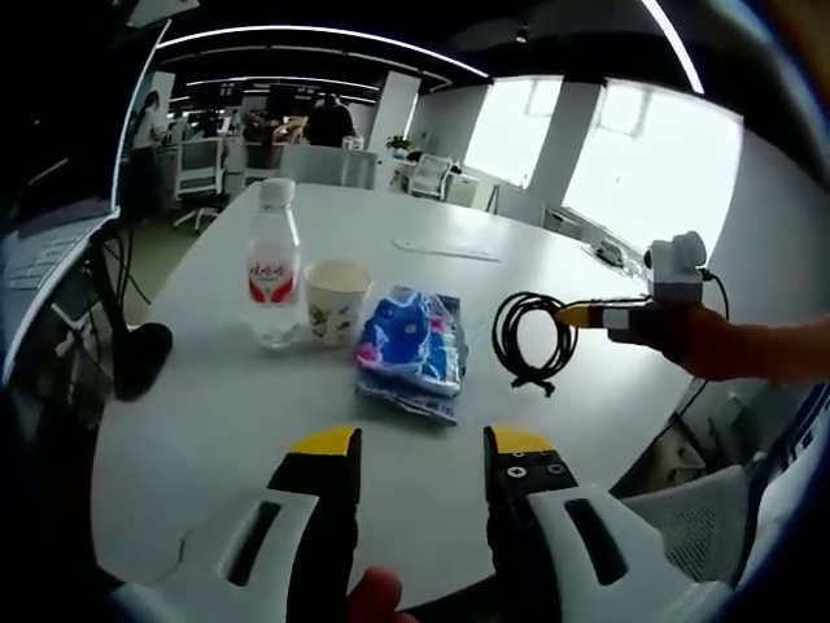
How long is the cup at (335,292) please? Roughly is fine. 9 cm
